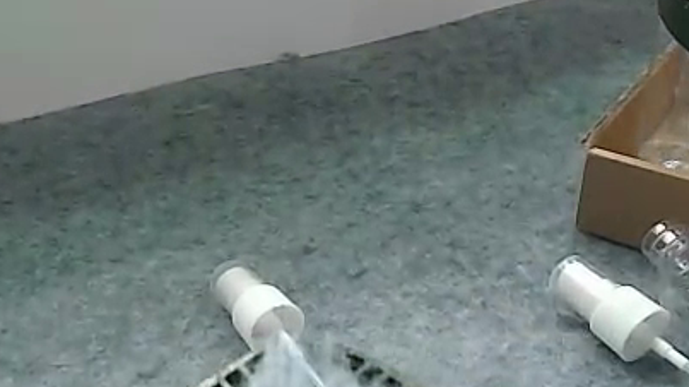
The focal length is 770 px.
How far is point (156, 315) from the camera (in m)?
0.311
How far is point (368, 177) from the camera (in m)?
0.384
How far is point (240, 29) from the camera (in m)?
0.475
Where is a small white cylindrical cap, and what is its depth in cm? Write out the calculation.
Position in the image: (260, 310)
Edges: (234, 326), (274, 286)
Apparent span = √((274 − 234)² + (326 − 286)²) = 57 px
Real span ≈ 2.1 cm
Depth = focal length × real span ÷ apparent span = 770 × 2.1 ÷ 57 = 28.4 cm
